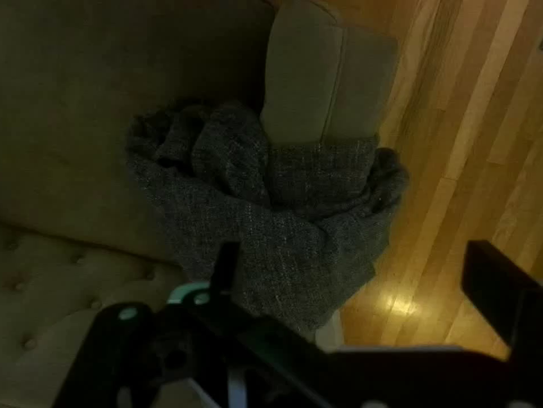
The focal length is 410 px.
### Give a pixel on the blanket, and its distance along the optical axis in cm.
(x=274, y=243), 52.5 centimetres

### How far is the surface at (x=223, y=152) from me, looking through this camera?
55.1 centimetres

